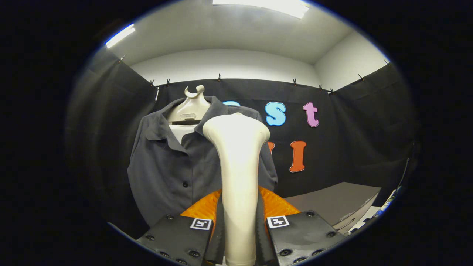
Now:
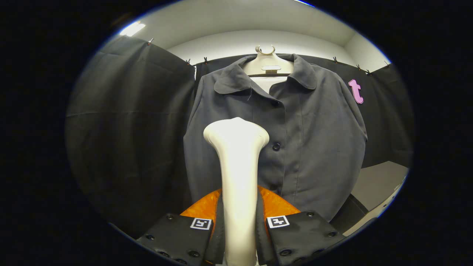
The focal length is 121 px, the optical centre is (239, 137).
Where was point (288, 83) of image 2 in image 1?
[195, 134]
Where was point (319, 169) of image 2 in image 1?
hidden
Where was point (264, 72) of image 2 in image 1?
[183, 119]
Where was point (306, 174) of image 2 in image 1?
hidden
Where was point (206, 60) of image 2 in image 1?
[168, 82]
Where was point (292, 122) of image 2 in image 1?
[196, 167]
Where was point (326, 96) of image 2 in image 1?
hidden
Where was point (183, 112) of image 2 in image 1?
hidden
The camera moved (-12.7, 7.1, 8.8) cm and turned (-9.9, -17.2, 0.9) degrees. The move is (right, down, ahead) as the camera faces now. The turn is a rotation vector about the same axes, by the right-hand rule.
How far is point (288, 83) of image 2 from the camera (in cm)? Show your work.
In image 1: (195, 134)
Lens distortion: too large to triangulate
Depth ≈ 22.8 cm
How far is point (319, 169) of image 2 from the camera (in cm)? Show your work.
In image 1: hidden, so can't triangulate
Depth ≈ 21.0 cm
